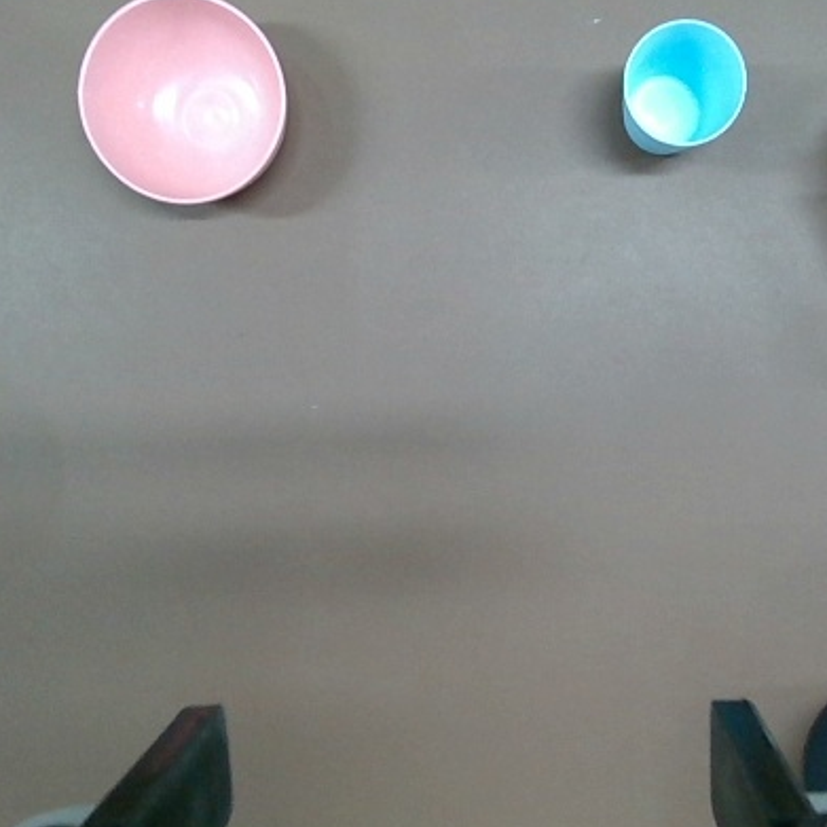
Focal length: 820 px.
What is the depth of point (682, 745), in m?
0.640
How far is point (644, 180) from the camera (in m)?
0.591
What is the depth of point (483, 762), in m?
0.638
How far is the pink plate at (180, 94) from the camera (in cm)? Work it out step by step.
Actual size ≈ 13.4 cm
Edges: (82, 122), (279, 73)
Apparent size = √((279 - 82)² + (122 - 73)²) = 203 px
Depth = focal length · actual size / apparent size = 820 · 13.4 / 203 = 54.1 cm
